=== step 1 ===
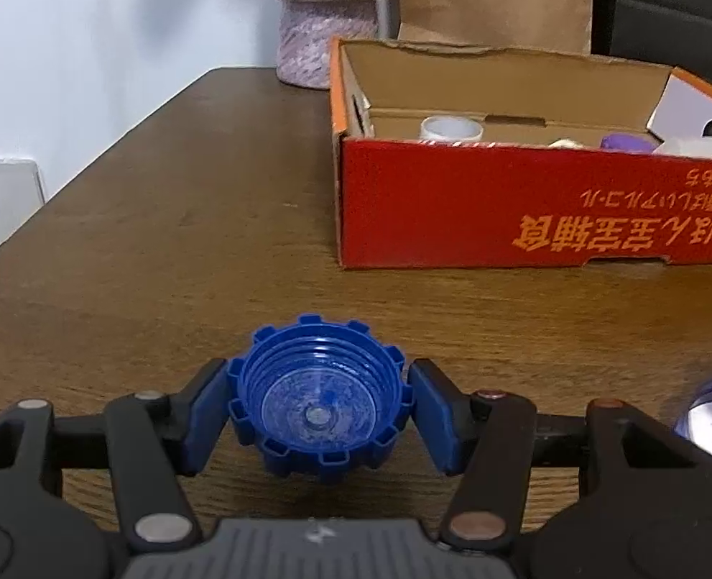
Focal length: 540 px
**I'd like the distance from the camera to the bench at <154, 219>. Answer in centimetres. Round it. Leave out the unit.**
30

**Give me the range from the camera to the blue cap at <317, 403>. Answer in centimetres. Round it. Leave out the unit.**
15

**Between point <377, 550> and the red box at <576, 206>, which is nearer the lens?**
point <377, 550>

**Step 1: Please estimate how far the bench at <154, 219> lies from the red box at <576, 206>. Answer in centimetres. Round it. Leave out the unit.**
24

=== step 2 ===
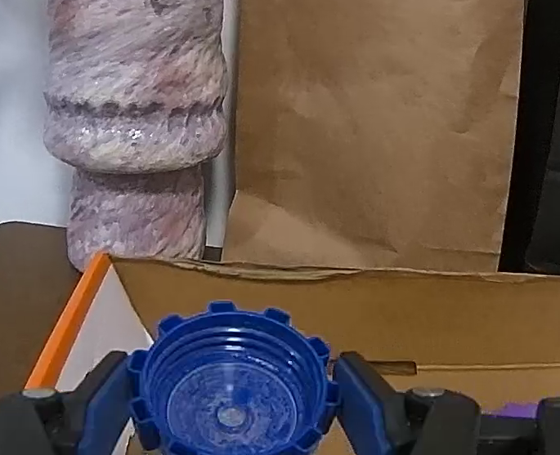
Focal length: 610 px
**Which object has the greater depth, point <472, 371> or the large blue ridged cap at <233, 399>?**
point <472, 371>

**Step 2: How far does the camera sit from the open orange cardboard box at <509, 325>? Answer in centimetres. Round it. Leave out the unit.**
36

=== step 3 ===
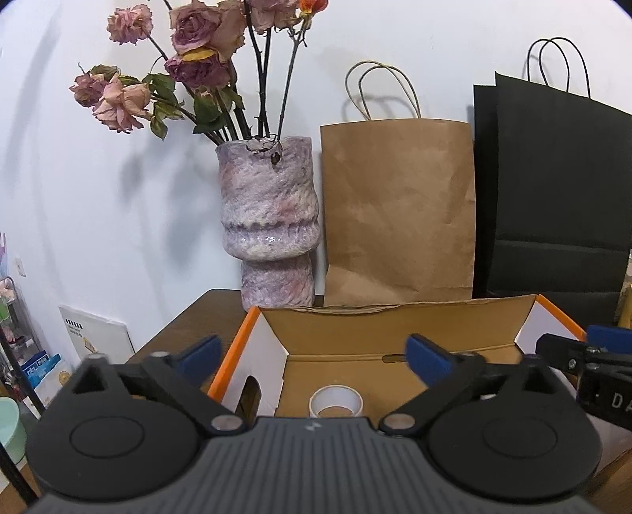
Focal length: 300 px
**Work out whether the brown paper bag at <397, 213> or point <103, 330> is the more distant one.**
point <103, 330>

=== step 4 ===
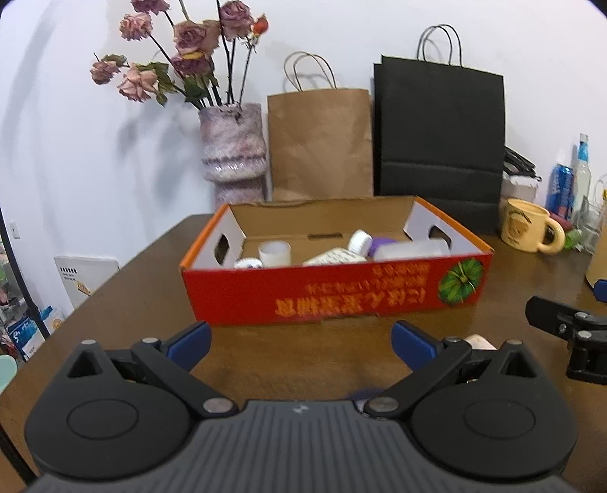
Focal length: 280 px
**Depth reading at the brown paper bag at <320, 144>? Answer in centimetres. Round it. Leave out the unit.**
51

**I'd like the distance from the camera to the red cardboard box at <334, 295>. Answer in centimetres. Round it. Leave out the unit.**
27

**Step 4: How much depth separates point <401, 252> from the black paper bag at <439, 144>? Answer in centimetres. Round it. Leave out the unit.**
15

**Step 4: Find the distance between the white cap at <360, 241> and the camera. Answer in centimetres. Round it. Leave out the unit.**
39

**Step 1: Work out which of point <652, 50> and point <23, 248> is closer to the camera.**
point <23, 248>

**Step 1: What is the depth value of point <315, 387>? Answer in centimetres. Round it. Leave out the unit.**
15

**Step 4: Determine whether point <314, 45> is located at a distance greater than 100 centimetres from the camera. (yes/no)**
no

